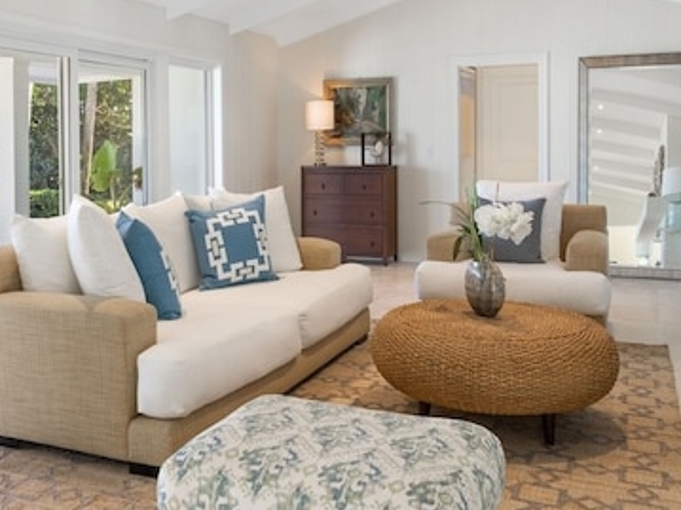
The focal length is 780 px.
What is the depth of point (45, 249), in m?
3.156
